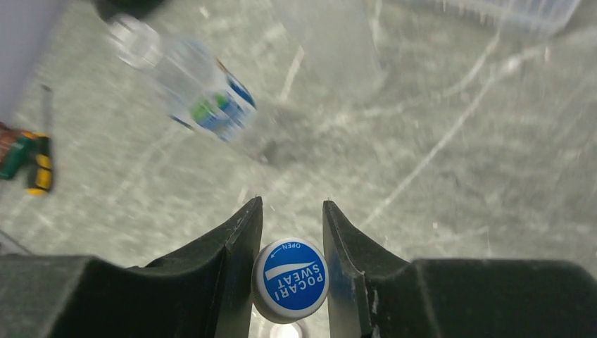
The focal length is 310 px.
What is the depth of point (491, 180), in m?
0.292
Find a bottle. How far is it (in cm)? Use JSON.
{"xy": [204, 98], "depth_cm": 24.8}
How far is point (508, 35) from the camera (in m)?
0.315
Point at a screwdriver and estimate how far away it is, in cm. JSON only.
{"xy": [40, 177], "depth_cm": 45.9}
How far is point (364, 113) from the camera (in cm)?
34.6
